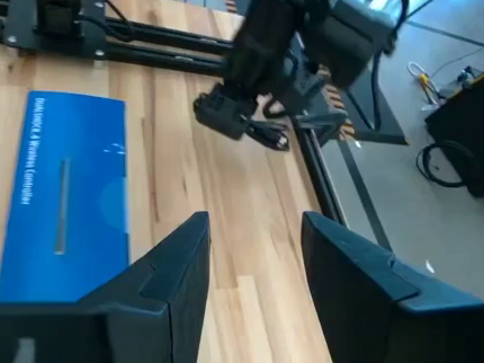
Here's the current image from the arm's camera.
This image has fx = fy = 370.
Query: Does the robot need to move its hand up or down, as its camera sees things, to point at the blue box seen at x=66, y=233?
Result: Down
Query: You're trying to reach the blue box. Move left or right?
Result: Left
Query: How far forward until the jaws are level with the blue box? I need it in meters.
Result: About 0.078 meters
